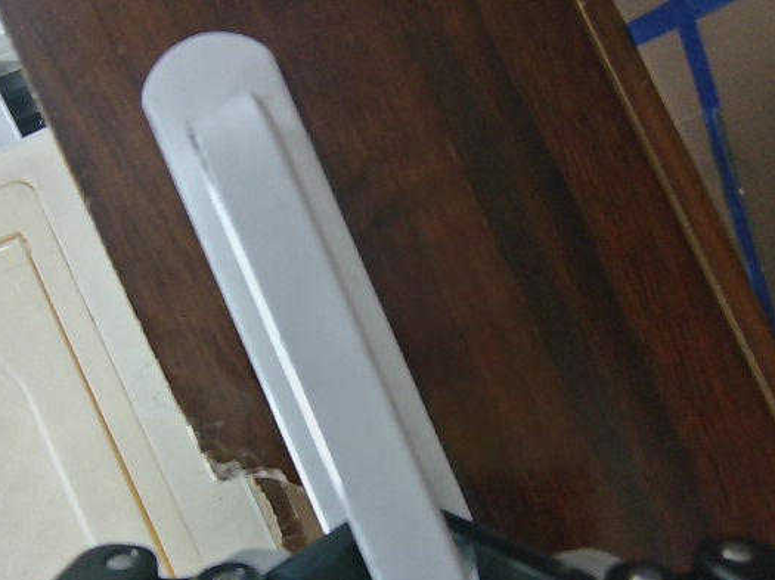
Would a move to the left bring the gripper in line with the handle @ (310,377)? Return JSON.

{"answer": true}

